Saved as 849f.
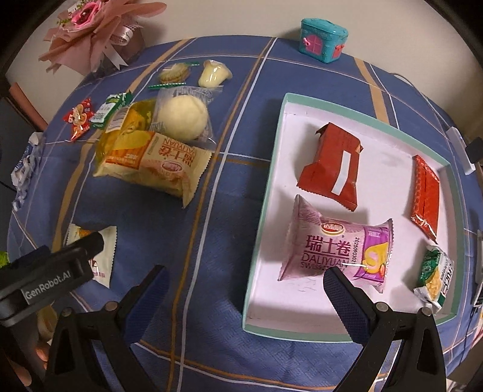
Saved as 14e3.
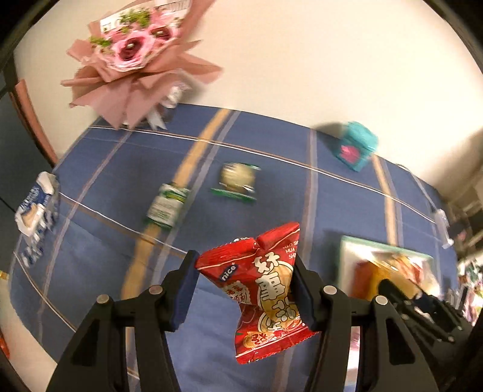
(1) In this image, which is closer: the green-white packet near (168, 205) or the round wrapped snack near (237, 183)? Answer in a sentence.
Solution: The green-white packet is nearer the lens.
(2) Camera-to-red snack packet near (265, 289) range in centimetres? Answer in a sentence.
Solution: The depth is 8.9 cm.
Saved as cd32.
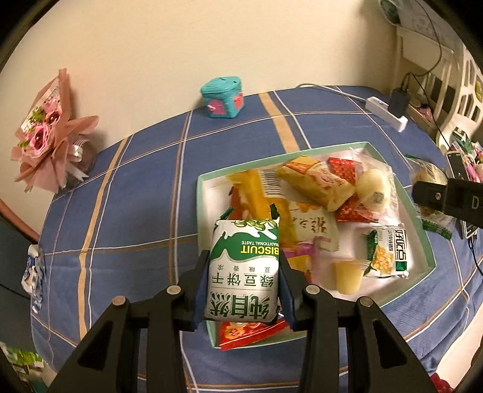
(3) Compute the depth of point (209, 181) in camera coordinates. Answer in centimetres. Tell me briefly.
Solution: Depth: 27.4 cm.
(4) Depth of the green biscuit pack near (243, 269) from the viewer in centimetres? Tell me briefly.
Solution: Maybe 9.7 cm.
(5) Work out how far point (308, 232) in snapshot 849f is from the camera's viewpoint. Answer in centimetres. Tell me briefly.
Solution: Depth: 12.0 cm.
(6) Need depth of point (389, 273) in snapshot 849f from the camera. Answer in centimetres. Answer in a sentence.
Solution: I'd estimate 13.5 cm.
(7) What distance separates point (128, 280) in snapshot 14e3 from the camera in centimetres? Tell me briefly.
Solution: 20.9 cm from the camera.
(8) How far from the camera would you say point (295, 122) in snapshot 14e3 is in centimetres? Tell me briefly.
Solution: 42.2 cm.
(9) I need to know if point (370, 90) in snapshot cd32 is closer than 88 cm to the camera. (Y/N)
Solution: Y
